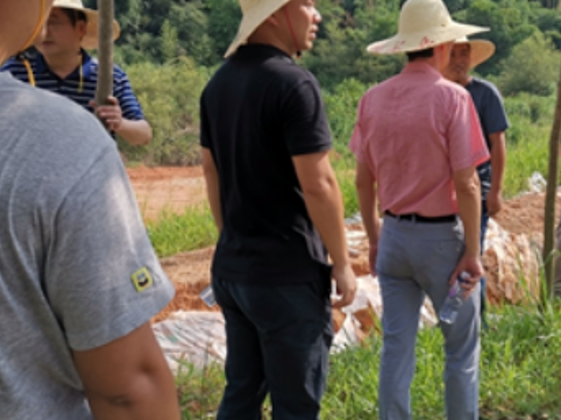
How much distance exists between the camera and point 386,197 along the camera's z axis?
9.98 ft

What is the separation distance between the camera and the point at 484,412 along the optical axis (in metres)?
3.44

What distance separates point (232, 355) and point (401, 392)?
82cm

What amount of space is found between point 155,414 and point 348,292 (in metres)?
1.41

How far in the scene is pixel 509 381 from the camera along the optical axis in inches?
139

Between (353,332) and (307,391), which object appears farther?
(353,332)

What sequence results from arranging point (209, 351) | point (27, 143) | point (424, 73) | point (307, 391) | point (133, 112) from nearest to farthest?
1. point (27, 143)
2. point (307, 391)
3. point (424, 73)
4. point (133, 112)
5. point (209, 351)

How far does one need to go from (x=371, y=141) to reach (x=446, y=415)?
1.19m

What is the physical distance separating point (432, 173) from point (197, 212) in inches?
265

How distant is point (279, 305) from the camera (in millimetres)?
2416

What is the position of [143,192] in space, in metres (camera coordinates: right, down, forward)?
(-2.58, -0.35, 14.54)

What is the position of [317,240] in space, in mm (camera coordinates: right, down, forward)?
(128, 101, 2463)

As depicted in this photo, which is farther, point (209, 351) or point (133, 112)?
point (209, 351)

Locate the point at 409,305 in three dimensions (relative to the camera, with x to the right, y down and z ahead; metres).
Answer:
(0.55, 0.41, 3.07)

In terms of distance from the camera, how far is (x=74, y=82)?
329 cm

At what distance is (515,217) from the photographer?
7.93m

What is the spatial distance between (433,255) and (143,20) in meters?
35.6

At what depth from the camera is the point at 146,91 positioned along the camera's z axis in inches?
885

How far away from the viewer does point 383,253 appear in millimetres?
3066

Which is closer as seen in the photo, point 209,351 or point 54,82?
point 54,82

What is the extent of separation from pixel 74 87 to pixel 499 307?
3117mm

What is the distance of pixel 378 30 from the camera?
36.1 m

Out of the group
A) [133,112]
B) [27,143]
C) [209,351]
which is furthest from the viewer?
[209,351]
